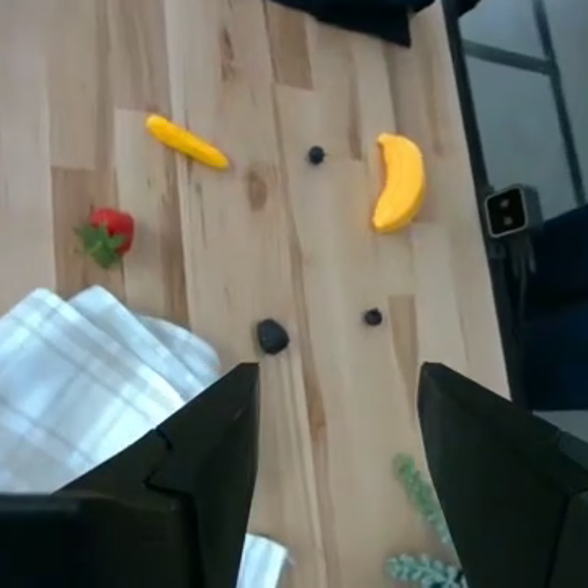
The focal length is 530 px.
**Scanning the photo from left to right, which object comes up first: the strawberry at (106, 231) or the banana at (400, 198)?**
the strawberry

**With the least rotation, the arm should get the banana off the edge of the image. Should the camera yaw right or left?**
left

